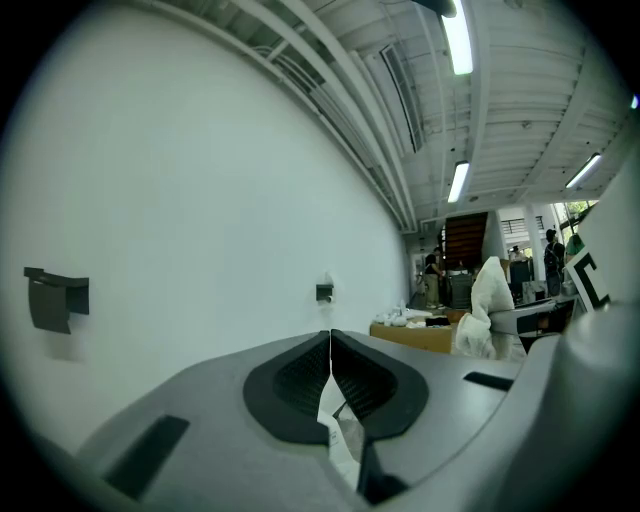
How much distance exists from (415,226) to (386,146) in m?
3.00

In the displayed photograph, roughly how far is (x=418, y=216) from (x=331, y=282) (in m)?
3.85

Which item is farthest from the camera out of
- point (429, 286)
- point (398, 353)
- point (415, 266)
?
point (415, 266)

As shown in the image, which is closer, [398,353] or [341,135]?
[398,353]

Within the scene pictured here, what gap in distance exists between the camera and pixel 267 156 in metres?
0.68

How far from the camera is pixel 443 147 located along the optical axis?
1.32 metres

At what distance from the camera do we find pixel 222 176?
0.49 m

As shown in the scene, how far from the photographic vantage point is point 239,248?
0.55m

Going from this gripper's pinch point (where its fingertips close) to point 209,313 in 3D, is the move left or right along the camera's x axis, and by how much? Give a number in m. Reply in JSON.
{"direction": "left", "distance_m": 0.399}

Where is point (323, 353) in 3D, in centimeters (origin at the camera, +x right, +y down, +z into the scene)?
(0.0, 6.7, 9.5)

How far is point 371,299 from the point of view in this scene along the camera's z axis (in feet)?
5.27

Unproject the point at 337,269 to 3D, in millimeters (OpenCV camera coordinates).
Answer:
(100, 89, 1109)

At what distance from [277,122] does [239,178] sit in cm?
53.6

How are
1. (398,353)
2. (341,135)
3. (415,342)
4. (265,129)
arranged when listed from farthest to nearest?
(341,135)
(415,342)
(265,129)
(398,353)

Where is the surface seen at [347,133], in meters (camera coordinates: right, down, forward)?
(0.242, -1.284, 1.299)

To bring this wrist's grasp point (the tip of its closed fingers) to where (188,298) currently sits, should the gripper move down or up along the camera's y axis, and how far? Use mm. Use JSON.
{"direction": "down", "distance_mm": 78}

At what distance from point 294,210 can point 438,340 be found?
1608 millimetres

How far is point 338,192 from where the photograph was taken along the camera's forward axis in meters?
1.25

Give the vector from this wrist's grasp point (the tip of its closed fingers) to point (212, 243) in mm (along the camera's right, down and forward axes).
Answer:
(-401, -103, 354)

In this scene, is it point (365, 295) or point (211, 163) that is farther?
point (365, 295)

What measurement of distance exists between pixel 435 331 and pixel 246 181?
1.78 meters

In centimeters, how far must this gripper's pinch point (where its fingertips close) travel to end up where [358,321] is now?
134.5

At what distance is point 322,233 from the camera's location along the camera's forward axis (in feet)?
3.28

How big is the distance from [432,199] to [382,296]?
8.670 ft

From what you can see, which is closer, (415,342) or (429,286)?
(415,342)

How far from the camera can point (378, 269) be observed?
1.91 metres

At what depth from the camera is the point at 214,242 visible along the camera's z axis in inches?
18.51
